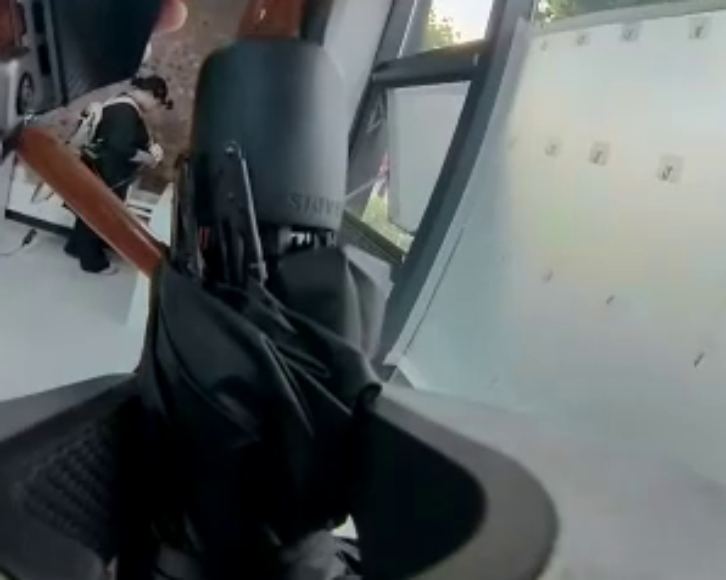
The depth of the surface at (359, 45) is 173.2 cm.
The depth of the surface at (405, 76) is 159.9 cm.
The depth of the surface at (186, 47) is 221.9 cm.
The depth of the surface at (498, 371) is 107.4 cm.
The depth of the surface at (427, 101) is 166.0 cm.
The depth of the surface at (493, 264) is 115.0 cm.
